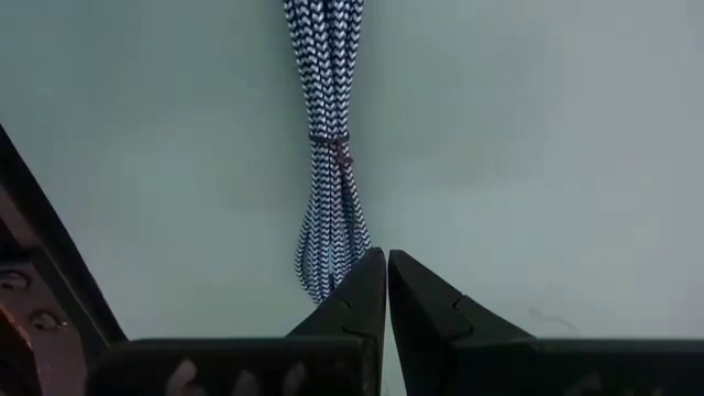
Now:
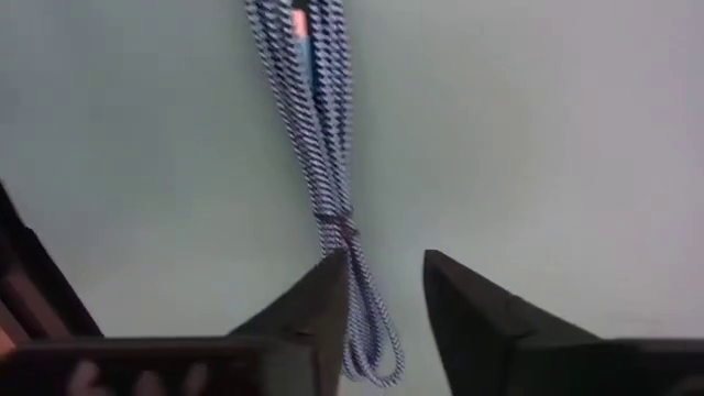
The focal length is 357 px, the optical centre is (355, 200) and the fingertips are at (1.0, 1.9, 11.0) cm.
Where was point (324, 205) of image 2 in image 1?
[320, 126]
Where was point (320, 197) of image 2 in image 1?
[319, 116]
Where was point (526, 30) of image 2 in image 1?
out of view
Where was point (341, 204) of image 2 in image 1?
[338, 127]
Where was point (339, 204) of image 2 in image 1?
[336, 127]
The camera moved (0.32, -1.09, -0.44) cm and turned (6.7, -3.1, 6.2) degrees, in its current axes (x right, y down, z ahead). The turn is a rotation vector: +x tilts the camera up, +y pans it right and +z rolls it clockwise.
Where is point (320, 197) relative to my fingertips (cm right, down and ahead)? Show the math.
In image 1: (319, 116)
Lens distortion: small
Corrected for the turn = (319, 116) rotated by (-6.7, 3.1, -6.2) degrees = (333, 162)
Parallax in y = 162 - 197 = -35 px
Pixels from centre = 162 - 200 = -38 px
Depth = (focal length * move down - pixels from centre * move ahead) / parallax = (357 * (-1.09) - (-38) * (-0.44)) / (-35) = (-389.13 - 16.72) / (-35) = -405.85 / (-35) = 11.6 cm
Right of the camera = (x - centre x) * depth / focal length = (320 - 355) * 11.6 / 357 = -1.1 cm
Down from the camera = (y - centre y) * depth / focal length = (197 - 200) * 11.6 / 357 = -0.1 cm
Offset = (right, down, depth) - fingertips = (-1.1, -0.1, 11.6) - (1.0, 1.9, 11.0) = (-2.1, -2.0, 0.6) cm
Is that point where the fingertips would close? maybe
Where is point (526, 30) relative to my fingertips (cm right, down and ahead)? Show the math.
In image 1: out of view, so can't triangulate
Depth ~ 11.0 cm
Right of the camera = (x - centre x) * depth / focal length = (526 - 355) * 11.0 / 357 = 5.3 cm
Down from the camera = (y - centre y) * depth / focal length = (30 - 200) * 11.0 / 357 = -5.2 cm
Offset = (right, down, depth) - fingertips = (5.3, -5.2, 11.0) - (1.0, 1.9, 11.0) = (4.3, -7.1, 0.0) cm
Is that point where the fingertips would close? no
